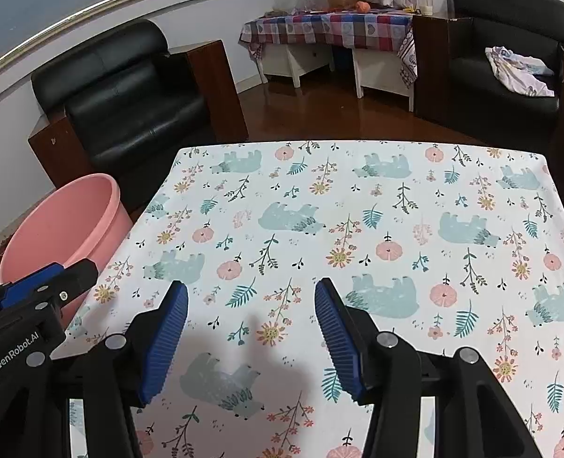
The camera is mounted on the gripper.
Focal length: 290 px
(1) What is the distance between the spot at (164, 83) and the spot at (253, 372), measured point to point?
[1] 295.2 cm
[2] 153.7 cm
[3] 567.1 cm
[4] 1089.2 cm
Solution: 2
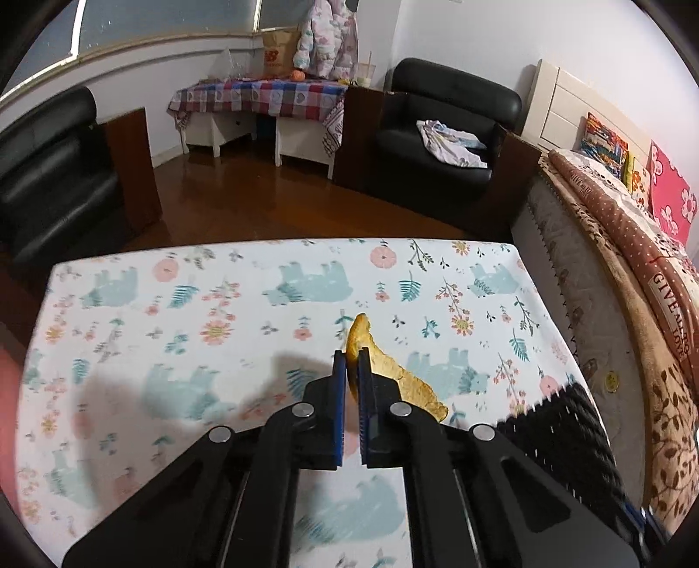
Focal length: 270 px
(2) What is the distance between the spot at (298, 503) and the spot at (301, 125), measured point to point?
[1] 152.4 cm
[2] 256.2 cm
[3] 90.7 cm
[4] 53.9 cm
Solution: 1
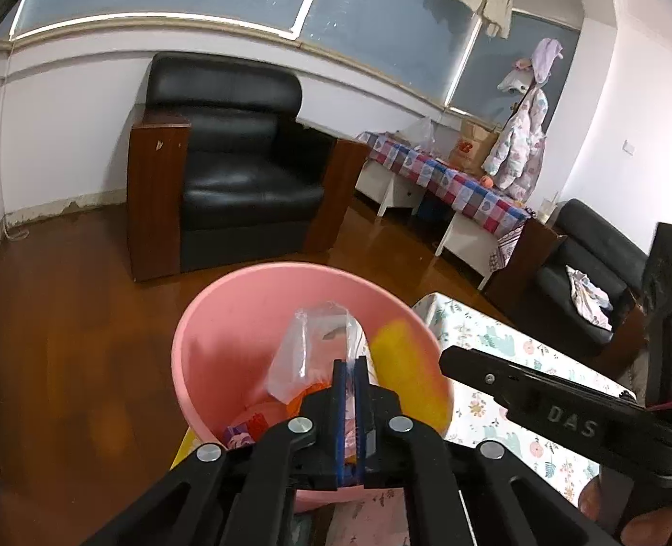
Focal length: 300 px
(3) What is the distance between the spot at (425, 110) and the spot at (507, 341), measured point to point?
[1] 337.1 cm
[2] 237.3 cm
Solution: 2
